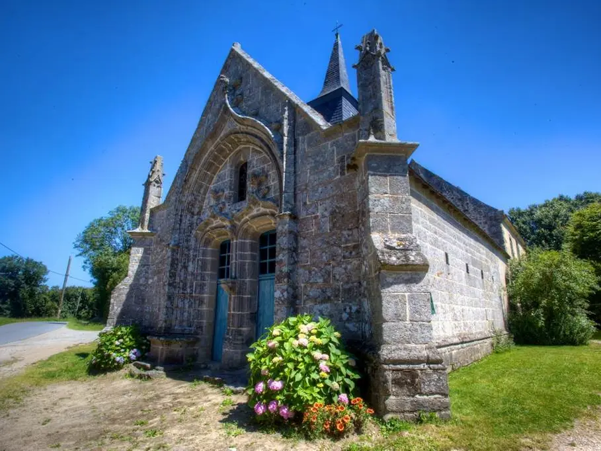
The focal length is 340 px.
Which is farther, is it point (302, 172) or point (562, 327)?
point (562, 327)

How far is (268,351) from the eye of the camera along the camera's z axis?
4410 millimetres

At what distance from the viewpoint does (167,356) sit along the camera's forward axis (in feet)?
25.5

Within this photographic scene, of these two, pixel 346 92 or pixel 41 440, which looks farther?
pixel 346 92

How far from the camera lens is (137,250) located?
10.1 metres

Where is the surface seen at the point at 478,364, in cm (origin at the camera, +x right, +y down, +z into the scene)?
(389, 305, 739)

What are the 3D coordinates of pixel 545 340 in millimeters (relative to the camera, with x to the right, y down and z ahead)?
(8005, 3765, 11016)

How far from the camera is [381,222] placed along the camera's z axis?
472cm

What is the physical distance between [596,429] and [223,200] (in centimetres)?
770

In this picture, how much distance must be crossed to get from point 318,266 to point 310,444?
276 cm

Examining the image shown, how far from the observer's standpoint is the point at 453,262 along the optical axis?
306 inches

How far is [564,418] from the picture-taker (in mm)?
4008

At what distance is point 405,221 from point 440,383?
2.07 metres

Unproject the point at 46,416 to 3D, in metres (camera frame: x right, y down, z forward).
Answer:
(-3.75, 2.82, 4.99)

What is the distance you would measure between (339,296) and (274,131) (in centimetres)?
382

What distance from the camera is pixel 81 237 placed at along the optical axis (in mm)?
34188

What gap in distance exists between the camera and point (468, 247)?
362 inches

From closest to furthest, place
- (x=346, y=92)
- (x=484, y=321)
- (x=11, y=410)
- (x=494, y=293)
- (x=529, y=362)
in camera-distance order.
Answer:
(x=11, y=410), (x=529, y=362), (x=484, y=321), (x=494, y=293), (x=346, y=92)

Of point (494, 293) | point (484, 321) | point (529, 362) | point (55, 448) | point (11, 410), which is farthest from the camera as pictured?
point (494, 293)

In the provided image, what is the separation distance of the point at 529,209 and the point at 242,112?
30648mm

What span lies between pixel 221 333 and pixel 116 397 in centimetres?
272

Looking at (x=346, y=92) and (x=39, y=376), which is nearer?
(x=39, y=376)

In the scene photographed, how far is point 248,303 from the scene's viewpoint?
7.32 meters
